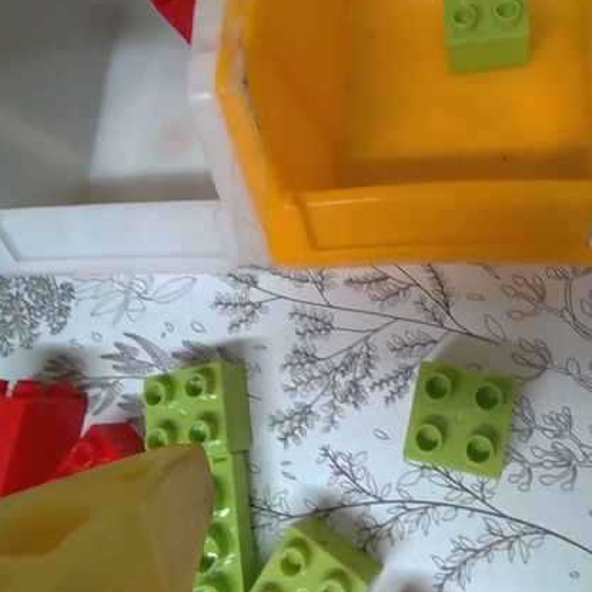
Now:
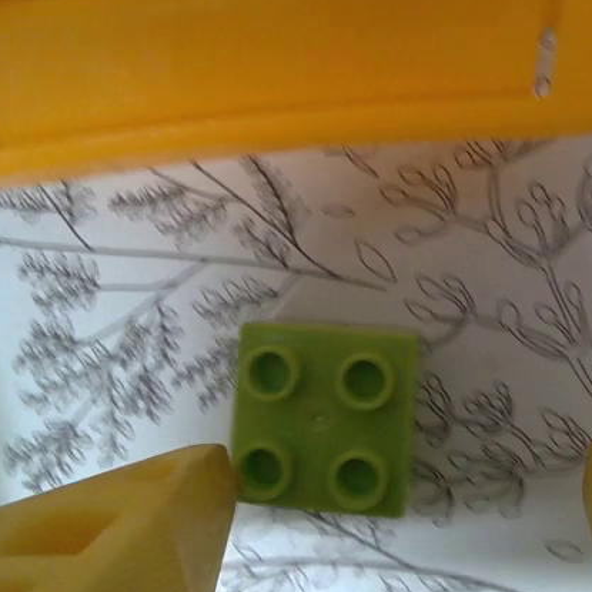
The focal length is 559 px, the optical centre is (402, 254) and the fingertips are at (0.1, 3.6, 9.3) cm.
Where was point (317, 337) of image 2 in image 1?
[463, 372]
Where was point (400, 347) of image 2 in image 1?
[507, 382]
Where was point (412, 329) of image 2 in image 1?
[515, 372]
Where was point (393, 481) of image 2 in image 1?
[497, 456]
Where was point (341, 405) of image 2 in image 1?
[473, 410]
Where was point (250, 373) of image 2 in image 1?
[426, 387]
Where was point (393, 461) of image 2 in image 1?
[498, 445]
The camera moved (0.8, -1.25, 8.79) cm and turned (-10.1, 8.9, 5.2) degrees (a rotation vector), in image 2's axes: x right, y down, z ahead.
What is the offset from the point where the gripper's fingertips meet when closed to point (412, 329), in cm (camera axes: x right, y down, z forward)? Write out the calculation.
Same point in image 1: (515, 372)
Lens distortion: small
With the camera's turn undone = (515, 372) rotated by (10.1, -8.9, -5.2) degrees = (431, 264)
Disparity in y = 264 - 329 = -65 px
Pixels from centre = 264 - 254 = 10 px
Depth = (focal length * move down - pixels from centre * move ahead) / disparity = (559 * (-1.25) - 10 * 8.79) / (-65) = (-698.75 - 87.9) / (-65) = -786.65 / (-65) = 12.1 cm
Right of the camera = (x - centre x) * depth / focal length = (412 - 402) * 12.1 / 559 = 0.2 cm
Down from the camera = (y - centre y) * depth / focal length = (329 - 254) * 12.1 / 559 = 1.6 cm
From the fingertips = (right, down, depth) - fingertips = (0.2, 1.6, 12.1) - (0.1, 3.6, 9.3) = (0.1, -2.0, 2.8) cm
Between the fingers? no
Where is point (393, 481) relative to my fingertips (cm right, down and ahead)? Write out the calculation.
Same point in image 1: (497, 456)
Lens distortion: small
With the camera's turn undone = (497, 456) rotated by (10.1, -8.9, -5.2) degrees = (419, 343)
Disparity in y = 343 - 481 = -138 px
Pixels from centre = 343 - 254 = 89 px
Depth = (focal length * move down - pixels from centre * move ahead) / disparity = (559 * (-1.25) - 89 * 8.79) / (-138) = (-698.75 - 782.31) / (-138) = -1481.06 / (-138) = 10.7 cm
Right of the camera = (x - centre x) * depth / focal length = (393 - 402) * 10.7 / 559 = -0.2 cm
Down from the camera = (y - centre y) * depth / focal length = (481 - 254) * 10.7 / 559 = 4.3 cm
From the fingertips = (right, down, depth) - fingertips = (-0.2, 4.3, 10.7) - (0.1, 3.6, 9.3) = (-0.3, 0.7, 1.4) cm
Between the fingers? maybe
